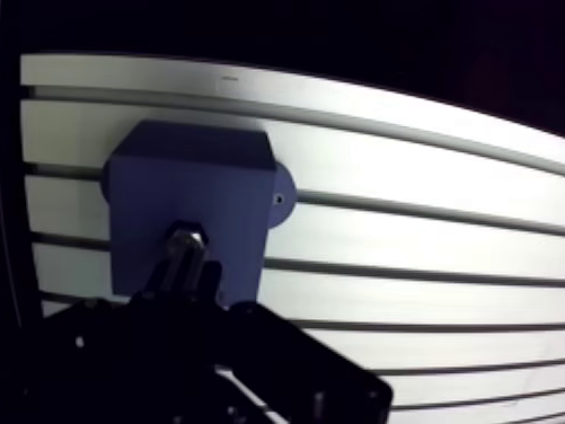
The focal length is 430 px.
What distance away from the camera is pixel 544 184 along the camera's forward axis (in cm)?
28.4

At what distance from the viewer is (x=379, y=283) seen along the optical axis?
0.999 ft

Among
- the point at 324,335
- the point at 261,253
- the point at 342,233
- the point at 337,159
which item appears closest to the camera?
the point at 261,253

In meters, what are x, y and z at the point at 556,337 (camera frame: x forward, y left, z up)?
(0.361, -0.279, -0.125)

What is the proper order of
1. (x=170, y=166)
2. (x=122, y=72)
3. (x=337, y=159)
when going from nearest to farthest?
(x=170, y=166) → (x=122, y=72) → (x=337, y=159)

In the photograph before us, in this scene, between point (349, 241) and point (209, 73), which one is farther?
point (349, 241)

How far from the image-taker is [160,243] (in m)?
0.196

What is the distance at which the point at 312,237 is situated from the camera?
0.929 feet

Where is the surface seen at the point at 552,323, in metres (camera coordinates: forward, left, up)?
(0.353, -0.265, -0.106)

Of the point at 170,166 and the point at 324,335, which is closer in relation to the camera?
the point at 170,166

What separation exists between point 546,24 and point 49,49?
0.323 m

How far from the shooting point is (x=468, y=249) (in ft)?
0.986

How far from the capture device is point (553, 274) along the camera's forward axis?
0.322m

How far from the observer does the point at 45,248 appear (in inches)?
10.51

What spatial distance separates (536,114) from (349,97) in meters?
0.142

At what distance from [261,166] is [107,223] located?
129 millimetres

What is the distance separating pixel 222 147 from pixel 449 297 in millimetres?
216

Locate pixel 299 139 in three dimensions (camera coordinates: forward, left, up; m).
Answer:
(0.256, -0.010, 0.043)

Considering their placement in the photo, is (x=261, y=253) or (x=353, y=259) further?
(x=353, y=259)

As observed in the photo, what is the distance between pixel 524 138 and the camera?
0.268 meters

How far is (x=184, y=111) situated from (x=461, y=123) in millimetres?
174

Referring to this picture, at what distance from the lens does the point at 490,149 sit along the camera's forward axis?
0.276 metres

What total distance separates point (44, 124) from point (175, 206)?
11.9 centimetres
